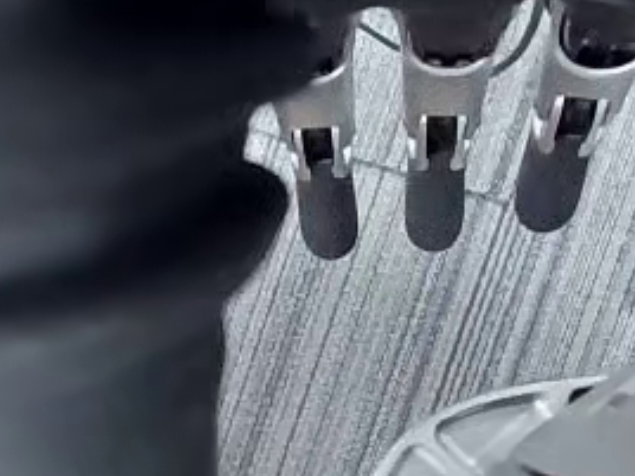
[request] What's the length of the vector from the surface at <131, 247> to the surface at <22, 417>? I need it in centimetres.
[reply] 1.6 cm.
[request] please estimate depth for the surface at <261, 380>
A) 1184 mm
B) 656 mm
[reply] B) 656 mm
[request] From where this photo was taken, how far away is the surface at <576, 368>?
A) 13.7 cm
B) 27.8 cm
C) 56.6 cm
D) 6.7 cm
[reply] C) 56.6 cm
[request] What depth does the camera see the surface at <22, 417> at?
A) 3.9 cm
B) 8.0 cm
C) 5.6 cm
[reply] C) 5.6 cm
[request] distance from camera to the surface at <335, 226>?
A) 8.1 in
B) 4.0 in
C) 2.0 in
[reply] A) 8.1 in
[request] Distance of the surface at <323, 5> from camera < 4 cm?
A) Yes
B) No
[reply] B) No
